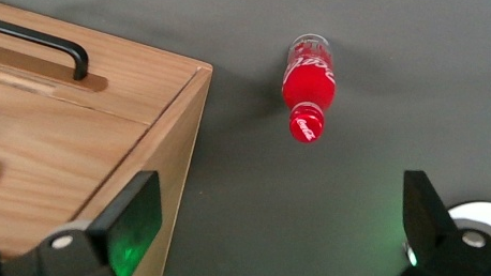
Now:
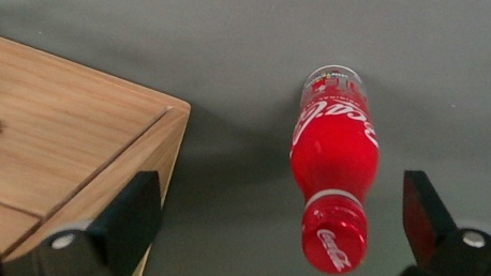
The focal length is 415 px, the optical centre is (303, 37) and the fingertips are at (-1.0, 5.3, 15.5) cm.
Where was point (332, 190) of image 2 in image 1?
[306, 102]
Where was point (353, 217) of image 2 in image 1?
[316, 115]
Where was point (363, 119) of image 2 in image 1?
[325, 66]
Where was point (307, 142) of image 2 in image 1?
[291, 80]
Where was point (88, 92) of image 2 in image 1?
[146, 59]
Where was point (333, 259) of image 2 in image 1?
[306, 134]
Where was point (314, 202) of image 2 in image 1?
[295, 108]
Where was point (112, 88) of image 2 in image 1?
[159, 56]
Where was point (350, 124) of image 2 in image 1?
[316, 70]
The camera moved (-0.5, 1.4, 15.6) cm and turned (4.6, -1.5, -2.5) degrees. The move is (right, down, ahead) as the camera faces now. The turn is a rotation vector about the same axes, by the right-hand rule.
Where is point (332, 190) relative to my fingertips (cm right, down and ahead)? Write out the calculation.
In image 1: (306, 102)
Lens distortion: small
Corrected for the turn = (306, 102) rotated by (-4.6, 1.5, 2.5) degrees = (313, 137)
Shift in y = 137 - 190 = -53 px
Pixels from centre = 137 - 37 = 100 px
Depth = (focal length × move down - pixels from centre × move ahead) / shift = (415 × 1.4 - 100 × 15.6) / (-53) = (581 - 1560) / (-53) = -979 / (-53) = 18.5 cm
Right of the camera = (x - centre x) × depth / focal length = (332 - 303) × 18.5 / 415 = 1.3 cm
Down from the camera = (y - centre y) × depth / focal length = (190 - 37) × 18.5 / 415 = 6.8 cm
From the fingertips = (right, down, depth) - fingertips = (1.3, 6.8, 18.5) - (-1.0, 5.3, 15.5) = (2.3, 1.5, 3.0) cm
Would the fingertips close on that exact spot? no
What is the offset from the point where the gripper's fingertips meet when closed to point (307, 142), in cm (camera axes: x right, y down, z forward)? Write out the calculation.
In image 1: (291, 80)
Lens distortion: small
Corrected for the turn = (291, 80) rotated by (-4.6, 1.5, 2.5) degrees = (299, 114)
Shift in y = 114 - 142 = -28 px
Pixels from centre = 114 - 37 = 77 px
Depth = (focal length × move down - pixels from centre × move ahead) / shift = (415 × 1.4 - 77 × 15.6) / (-28) = (581 - 1201.2) / (-28) = -620.2 / (-28) = 22.2 cm
Right of the camera = (x - centre x) × depth / focal length = (307 - 303) × 22.2 / 415 = 0.2 cm
Down from the camera = (y - centre y) × depth / focal length = (142 - 37) × 22.2 / 415 = 5.6 cm
From the fingertips = (right, down, depth) - fingertips = (0.2, 5.6, 22.2) - (-1.0, 5.3, 15.5) = (1.2, 0.3, 6.7) cm
Would the fingertips close on that exact spot? no
